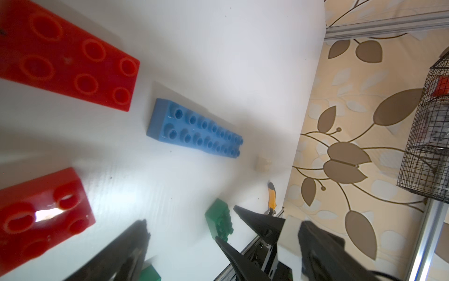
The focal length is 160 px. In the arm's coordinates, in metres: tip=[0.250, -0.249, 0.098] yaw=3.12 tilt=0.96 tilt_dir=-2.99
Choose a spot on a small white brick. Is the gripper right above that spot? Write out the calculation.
Small white brick: at (263, 164)
Where the gripper would land: (148, 180)
Gap right in the picture: about 0.232 m
Gap up in the picture: about -0.074 m (measured parallel to the ground, though from here the point appears above the landing spot)
Picture right, in the arm's axes = (cos(yaw), sin(yaw)) = (cos(3.12), sin(3.12)) = (-1.000, 0.022)
Picture up, in the arm's axes = (-sin(yaw), cos(yaw)) = (-0.022, -1.000)
Move = gap right * picture right + gap up * picture up = 0.232 * (-1.000, 0.022) + (-0.074) * (-0.022, -1.000) = (-0.230, 0.079) m
Target = tip + move = (0.250, -0.249) + (-0.230, 0.079) = (0.020, -0.170) m
Length of the move = sqrt((-0.230)^2 + 0.079^2) = 0.243 m
Lined up (within 0.02 m)? 0.243 >= 0.02, so no
